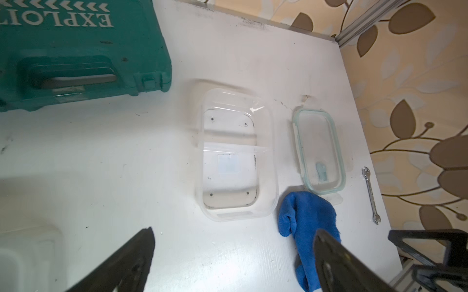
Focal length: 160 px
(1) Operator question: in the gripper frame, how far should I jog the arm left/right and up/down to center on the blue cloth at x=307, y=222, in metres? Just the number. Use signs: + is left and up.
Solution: [-0.144, -0.180]
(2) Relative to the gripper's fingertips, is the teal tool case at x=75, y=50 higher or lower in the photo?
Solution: higher
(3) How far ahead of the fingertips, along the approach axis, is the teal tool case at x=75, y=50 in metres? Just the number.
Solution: 0.169
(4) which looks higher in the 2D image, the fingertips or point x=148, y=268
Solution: the fingertips
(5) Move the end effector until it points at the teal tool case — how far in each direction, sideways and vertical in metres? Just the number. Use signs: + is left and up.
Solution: [+0.197, +0.096]
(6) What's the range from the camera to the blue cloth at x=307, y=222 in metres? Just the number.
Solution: 0.318
